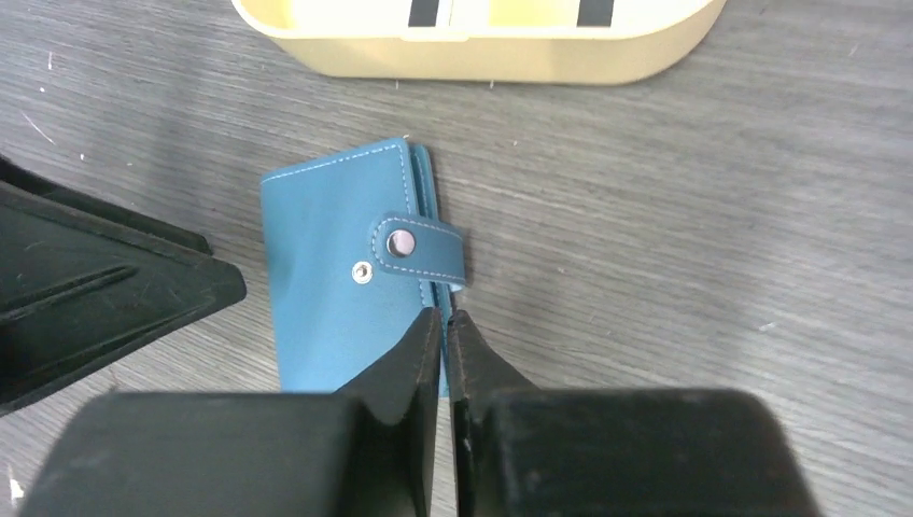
Q1. The yellow tray at (499, 40) is where the card holder at (331, 209) has to end up. Which way does it move, left or right?
A1. right

Q2. Down or up in the picture: which way must the card holder at (331, 209) go to end up at the yellow tray at (499, 40)?
A2. up

